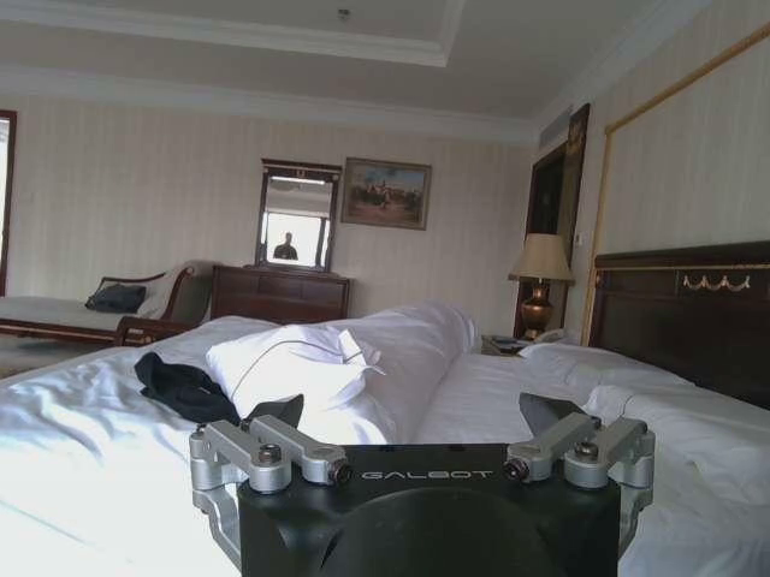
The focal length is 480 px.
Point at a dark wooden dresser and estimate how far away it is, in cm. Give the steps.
Pixel: (284, 297)
Endpoints: (213, 291), (348, 302)
Apparent span = sqrt((348 - 213)**2 + (302 - 291)**2) = 135 px
Real span ~ 114.7 cm
Depth = focal length * real span / apparent span = 480 * 114.7 / 135 = 407.8 cm
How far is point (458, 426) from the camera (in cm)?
127.7
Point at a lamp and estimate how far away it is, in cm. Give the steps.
Pixel: (544, 259)
Endpoints: (529, 235), (550, 315)
Apparent span = sqrt((550 - 529)**2 + (315 - 235)**2) = 83 px
Real span ~ 55.1 cm
Depth = focal length * real span / apparent span = 480 * 55.1 / 83 = 318.7 cm
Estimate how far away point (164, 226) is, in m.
4.44
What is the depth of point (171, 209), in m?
4.43
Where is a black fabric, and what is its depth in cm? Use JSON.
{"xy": [116, 297], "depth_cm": 389.3}
